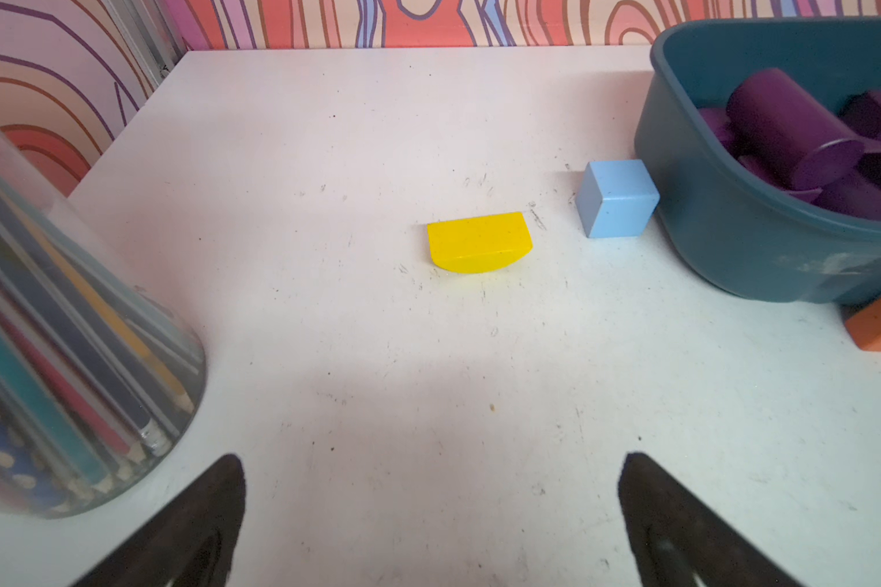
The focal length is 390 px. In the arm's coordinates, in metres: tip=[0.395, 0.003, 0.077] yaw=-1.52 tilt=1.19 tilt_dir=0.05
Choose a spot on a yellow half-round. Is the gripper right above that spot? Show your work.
Yellow half-round: pixel (478, 241)
Where the gripper would land: (433, 526)
Offset right in the image ≈ 0.025 m
Offset up in the image ≈ 0.115 m
Image right, in the arm's axes = (cos(yaw), sin(yaw)) = (cos(-1.52), sin(-1.52)) = (0.051, -0.999)
Image up, in the arm's axes = (-sin(yaw), cos(yaw)) = (0.999, 0.051)
Move = offset right · image right + offset up · image up = 0.025 · (0.051, -0.999) + 0.115 · (0.999, 0.051) = (0.116, -0.019) m
Target = tip + move = (0.395, 0.003) + (0.116, -0.019) = (0.511, -0.016) m
Length of the move = √(0.116² + (-0.019)²) = 0.118 m
Lined up (within 0.02 m)? 0.118 ≥ 0.02, so no
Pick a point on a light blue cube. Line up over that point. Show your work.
Light blue cube: pixel (616, 196)
Where the gripper would land: (433, 526)
Offset right in the image ≈ 0.095 m
Offset up in the image ≈ 0.128 m
Image right, in the arm's axes = (cos(yaw), sin(yaw)) = (cos(-1.52), sin(-1.52)) = (0.051, -0.999)
Image up, in the arm's axes = (-sin(yaw), cos(yaw)) = (0.999, 0.051)
Move = offset right · image right + offset up · image up = 0.095 · (0.051, -0.999) + 0.128 · (0.999, 0.051) = (0.133, -0.088) m
Target = tip + move = (0.395, 0.003) + (0.133, -0.088) = (0.528, -0.085) m
Length of the move = √(0.133² + (-0.088)²) = 0.159 m
Lined up before moving (within 0.02 m)? 0.159 ≥ 0.02, so no
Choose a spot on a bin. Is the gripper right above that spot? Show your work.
Bin: pixel (745, 241)
Where the gripper would land: (433, 526)
Offset right in the image ≈ 0.135 m
Offset up in the image ≈ 0.089 m
Image right, in the arm's axes = (cos(yaw), sin(yaw)) = (cos(-1.52), sin(-1.52)) = (0.051, -0.999)
Image up, in the arm's axes = (-sin(yaw), cos(yaw)) = (0.999, 0.051)
Move = offset right · image right + offset up · image up = 0.135 · (0.051, -0.999) + 0.089 · (0.999, 0.051) = (0.096, -0.130) m
Target = tip + move = (0.395, 0.003) + (0.096, -0.130) = (0.491, -0.127) m
Length of the move = √(0.096² + (-0.130)²) = 0.162 m
Lined up (within 0.02 m)? 0.162 ≥ 0.02, so no
